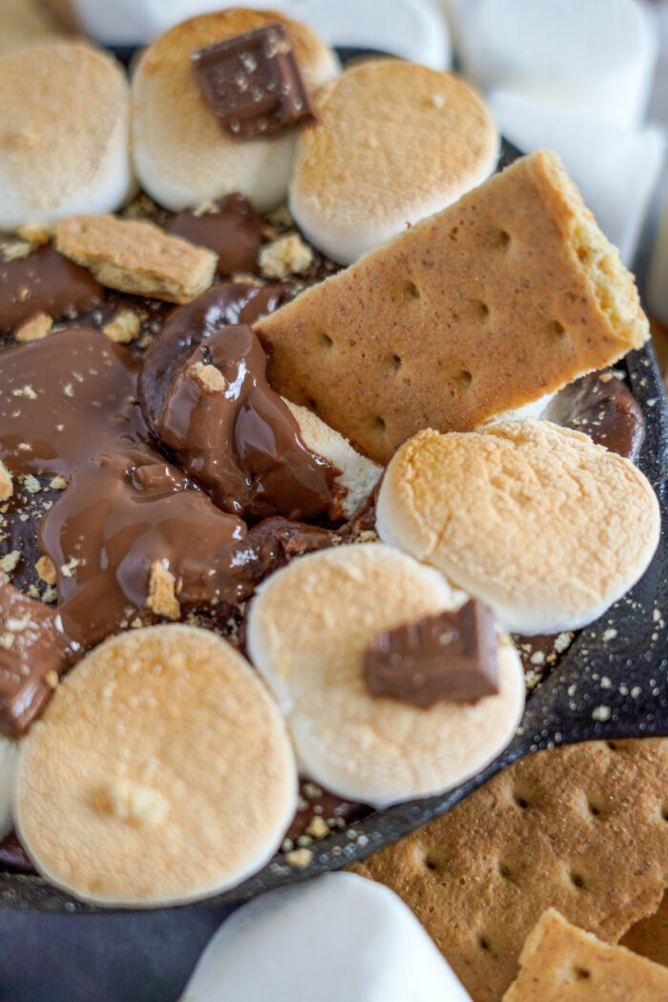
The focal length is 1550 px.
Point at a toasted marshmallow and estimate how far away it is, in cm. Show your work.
Pixel: (156, 772)
Opposite edges: (55, 884), (249, 665)
Size in the image = √((249 - 55)² + (884 - 665)²) = 293 px
Physical size ≈ 3.8 cm
Distance = focal length · physical size / size in the image = 1550 · 3.8 / 293 = 20.1 cm
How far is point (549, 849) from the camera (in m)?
0.240
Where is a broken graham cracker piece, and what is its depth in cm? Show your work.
Pixel: (460, 314)
Opposite edges: (280, 392), (615, 251)
Size in the image = √((615 - 280)² + (392 - 251)²) = 363 px
Physical size ≈ 5.3 cm
Distance = focal length · physical size / size in the image = 1550 · 5.3 / 363 = 22.6 cm
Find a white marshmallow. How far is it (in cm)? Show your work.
Pixel: (195, 128)
Opposite edges: (170, 208), (259, 12)
Size in the image = √((259 - 170)² + (208 - 12)²) = 215 px
Physical size ≈ 3.6 cm
Distance = focal length · physical size / size in the image = 1550 · 3.6 / 215 = 26.0 cm
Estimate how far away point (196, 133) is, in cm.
25.7
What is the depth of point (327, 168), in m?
0.253
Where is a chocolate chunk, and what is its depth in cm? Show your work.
Pixel: (437, 658)
Opposite edges: (365, 675), (497, 644)
Size in the image = √((497 - 365)² + (675 - 644)²) = 136 px
Physical size ≈ 1.7 cm
Distance = focal length · physical size / size in the image = 1550 · 1.7 / 136 = 19.4 cm
